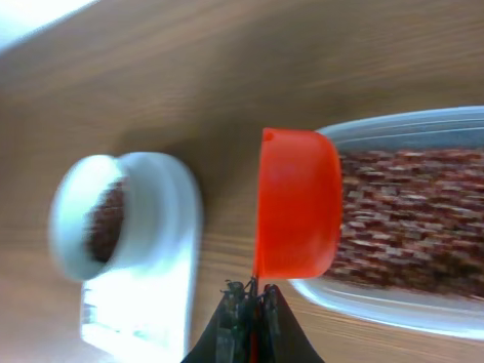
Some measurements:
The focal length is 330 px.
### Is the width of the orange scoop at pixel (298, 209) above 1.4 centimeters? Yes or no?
Yes

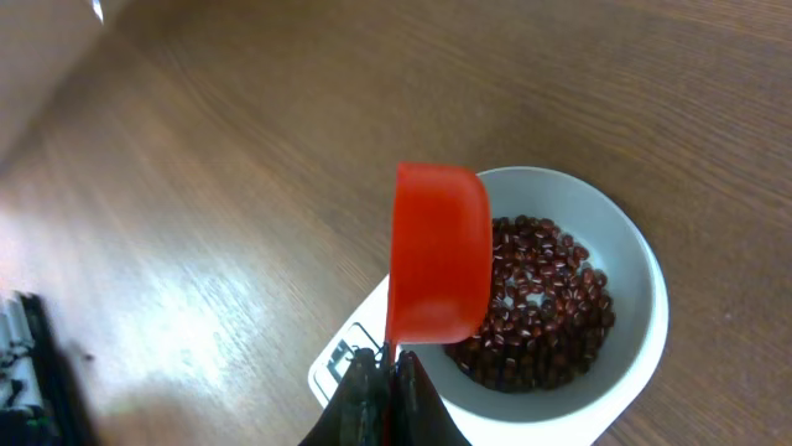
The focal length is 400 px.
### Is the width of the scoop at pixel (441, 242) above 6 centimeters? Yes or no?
No

